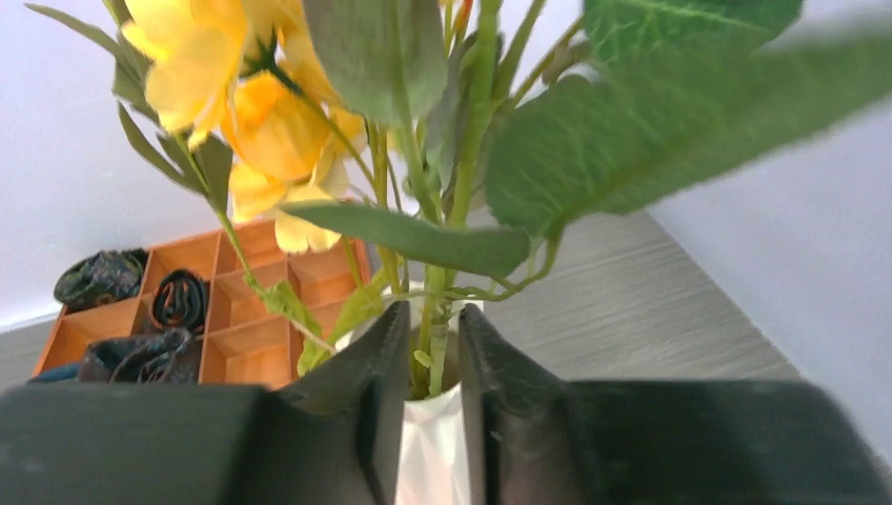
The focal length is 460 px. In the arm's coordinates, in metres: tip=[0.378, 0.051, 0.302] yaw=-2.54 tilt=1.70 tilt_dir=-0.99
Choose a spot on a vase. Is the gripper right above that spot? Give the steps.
Vase: pixel (431, 479)
Going straight down, the gripper lands at: (451, 401)
Offset right in the picture ≈ -0.015 m
Offset up in the picture ≈ -0.011 m
Picture right, in the arm's axes = (cos(yaw), sin(yaw)) = (cos(-2.54), sin(-2.54)) = (-0.824, -0.566)
Picture up, in the arm's axes = (-sin(yaw), cos(yaw)) = (0.566, -0.824)
Move = offset right * picture right + offset up * picture up = -0.015 * (-0.824, -0.566) + (-0.011) * (0.566, -0.824) = (0.006, 0.018) m
Goal = tip + move = (0.378, 0.051) + (0.006, 0.018) = (0.384, 0.069) m
Distance to move = sqrt(0.006^2 + 0.018^2) = 0.019 m
Lined up (within 0.02 m)? 0.019 < 0.02, so yes
